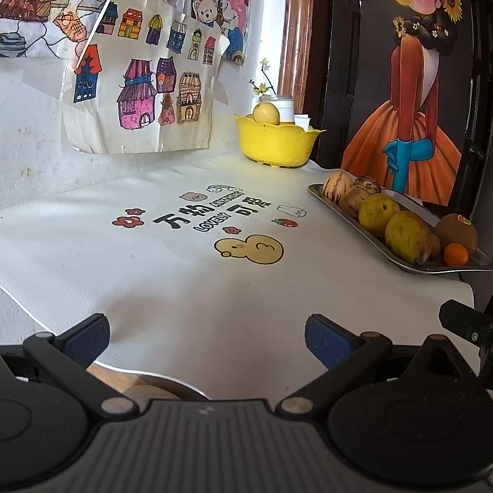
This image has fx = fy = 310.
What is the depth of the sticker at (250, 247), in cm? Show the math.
Real size ≈ 6.3 cm
Edge pixels: (216, 241), (283, 253)
Apparent size = √((283 - 216)² + (253 - 241)²) = 68 px
Distance from the camera = focal length · real size / apparent size = 310 · 6.3 / 68 = 28.7 cm
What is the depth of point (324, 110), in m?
0.89
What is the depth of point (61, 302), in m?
0.18
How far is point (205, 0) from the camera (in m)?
0.47
